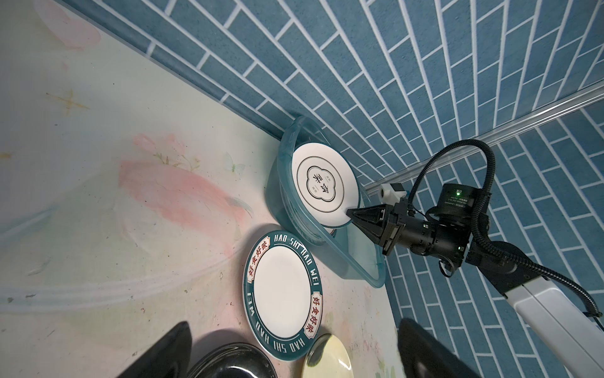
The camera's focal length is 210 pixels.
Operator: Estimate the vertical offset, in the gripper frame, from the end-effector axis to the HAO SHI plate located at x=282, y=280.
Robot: down by 177 mm
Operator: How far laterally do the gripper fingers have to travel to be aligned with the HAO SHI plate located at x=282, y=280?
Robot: left by 17 mm
